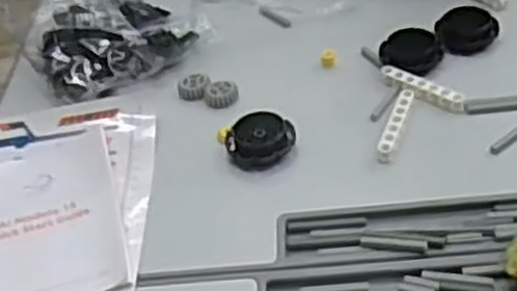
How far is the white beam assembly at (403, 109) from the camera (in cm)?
56.9
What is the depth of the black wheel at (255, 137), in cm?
56.6
